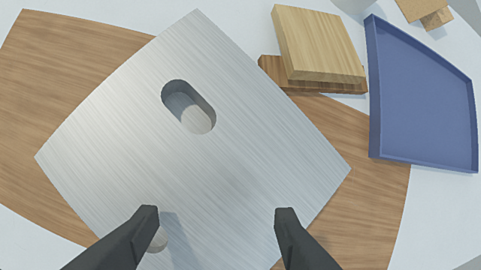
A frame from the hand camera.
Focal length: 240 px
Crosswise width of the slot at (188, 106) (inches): 0.8
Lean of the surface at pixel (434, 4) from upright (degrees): 51
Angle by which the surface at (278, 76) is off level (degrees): 0
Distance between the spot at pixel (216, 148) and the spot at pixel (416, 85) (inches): 12.6
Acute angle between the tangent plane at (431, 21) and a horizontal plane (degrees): 90
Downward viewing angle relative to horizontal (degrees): 75
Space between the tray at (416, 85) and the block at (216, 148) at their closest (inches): 3.1
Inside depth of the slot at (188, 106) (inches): 1.1
